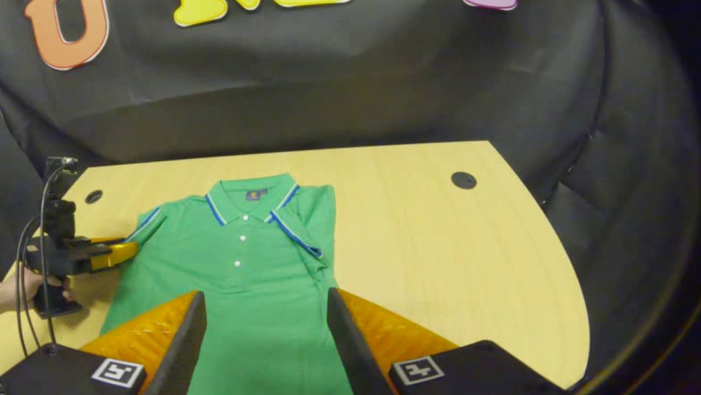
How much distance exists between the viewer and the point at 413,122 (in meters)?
0.644

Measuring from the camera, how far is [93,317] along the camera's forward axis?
288mm

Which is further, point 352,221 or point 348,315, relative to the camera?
point 352,221

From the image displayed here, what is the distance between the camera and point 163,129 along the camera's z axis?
0.558 metres

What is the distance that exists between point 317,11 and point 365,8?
0.092 m

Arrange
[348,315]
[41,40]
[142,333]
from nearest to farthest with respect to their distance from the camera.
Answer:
[142,333] < [348,315] < [41,40]

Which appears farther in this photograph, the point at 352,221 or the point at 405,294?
the point at 352,221

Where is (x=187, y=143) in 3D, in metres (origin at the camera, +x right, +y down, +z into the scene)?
(-0.385, -0.147, 0.602)

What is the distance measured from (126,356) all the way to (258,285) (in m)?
0.325

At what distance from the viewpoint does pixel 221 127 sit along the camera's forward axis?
0.586 metres

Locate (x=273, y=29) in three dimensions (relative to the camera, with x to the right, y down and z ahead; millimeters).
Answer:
(-122, -358, 446)

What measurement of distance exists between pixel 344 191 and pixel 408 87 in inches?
11.21

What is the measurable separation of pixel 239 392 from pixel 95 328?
0.261m

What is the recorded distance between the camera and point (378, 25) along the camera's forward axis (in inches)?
18.40

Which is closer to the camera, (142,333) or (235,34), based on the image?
(142,333)

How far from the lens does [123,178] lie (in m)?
0.570

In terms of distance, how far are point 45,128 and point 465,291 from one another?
1104mm

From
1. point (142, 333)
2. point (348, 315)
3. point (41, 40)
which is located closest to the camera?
point (142, 333)

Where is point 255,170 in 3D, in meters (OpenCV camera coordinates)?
(-0.203, -0.066, 0.597)

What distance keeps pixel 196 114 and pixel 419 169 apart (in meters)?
0.506

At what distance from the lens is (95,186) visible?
53.9 centimetres

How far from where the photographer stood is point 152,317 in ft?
0.325

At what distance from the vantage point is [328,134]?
0.642 meters
